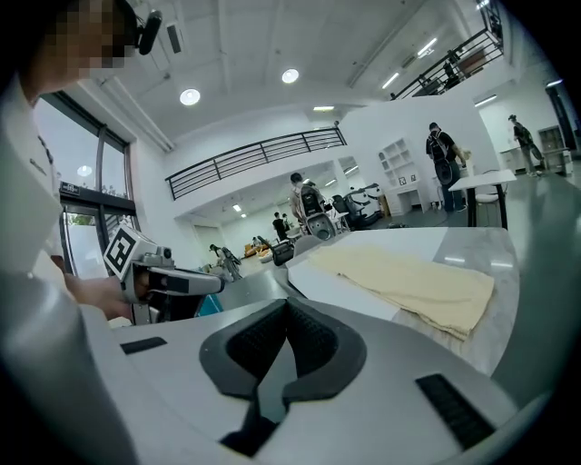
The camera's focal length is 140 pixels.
Order the point at <245, 243> and the point at <298, 233> by distance to the camera: which is closest?
point at <298, 233>
The point at <242, 292> further away than the point at <275, 107>? Return a boolean.
false
Please tell me the depth of the point at <384, 293> as seen from the camera. Give it in m. Roughly is fine. Just the number.
0.4
Estimate the distance from the camera to the point at <380, 176>. Give it in m. Roughly is fine. Just the number.
3.7
